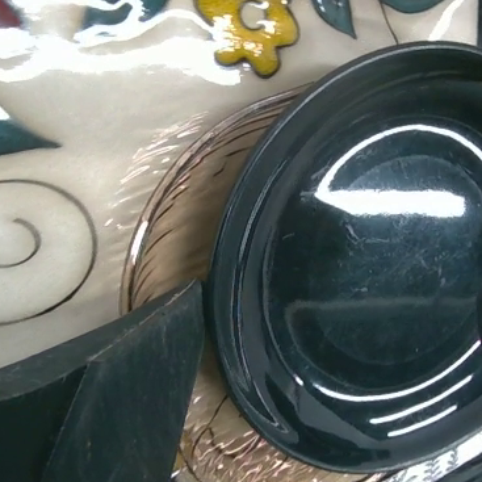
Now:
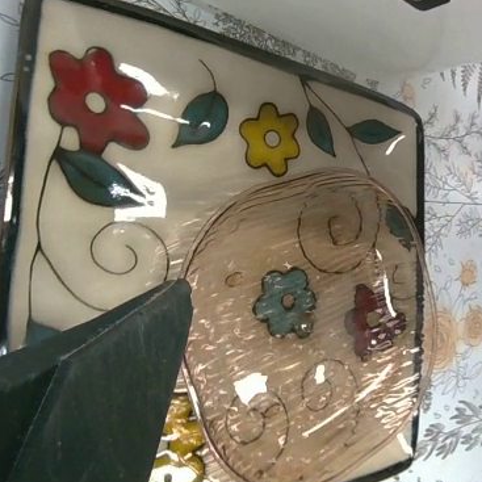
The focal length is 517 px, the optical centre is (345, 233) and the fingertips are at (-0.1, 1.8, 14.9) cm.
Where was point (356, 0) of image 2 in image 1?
out of view
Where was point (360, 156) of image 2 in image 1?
[394, 35]
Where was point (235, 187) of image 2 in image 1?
[199, 103]
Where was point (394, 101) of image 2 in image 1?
out of view
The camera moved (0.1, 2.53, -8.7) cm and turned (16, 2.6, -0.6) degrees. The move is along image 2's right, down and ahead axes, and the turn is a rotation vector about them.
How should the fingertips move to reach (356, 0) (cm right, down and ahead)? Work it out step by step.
In image 1: out of view, so can't triangulate
Estimated depth ≈ 20.5 cm
Right of the camera = (x - centre x) · depth / focal length = (356 - 345) · 20.5 / 517 = 0.4 cm
Down from the camera = (y - centre y) · depth / focal length = (0 - 233) · 20.5 / 517 = -9.2 cm
From the fingertips = (right, down, depth) - fingertips = (0.4, -9.2, 20.5) - (-0.1, 1.8, 14.9) = (0.5, -11.0, 5.6) cm
Between the fingers? no
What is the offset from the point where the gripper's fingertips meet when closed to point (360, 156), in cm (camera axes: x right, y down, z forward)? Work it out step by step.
In image 1: (394, 35)
Lens distortion: small
Without the rotation = (394, 35) rotated by (-16, -2.6, 0.6) degrees = (369, 189)
Parallax in y = 189 - 156 = 33 px
Pixels from centre = 189 - 233 = -44 px
Depth = (focal length · move down - pixels from centre · move ahead) / parallax = (517 · 2.53 - (-44) · (-8.7)) / 33 = (1308.01 - 382.8) / 33 = 925.21 / 33 = 28.0 cm
Right of the camera = (x - centre x) · depth / focal length = (360 - 345) · 28.0 / 517 = 0.8 cm
Down from the camera = (y - centre y) · depth / focal length = (156 - 233) · 28.0 / 517 = -4.2 cm
From the fingertips = (right, down, depth) - fingertips = (0.8, -4.2, 28.0) - (-0.1, 1.8, 14.9) = (0.9, -6.0, 13.1) cm
Between the fingers? no
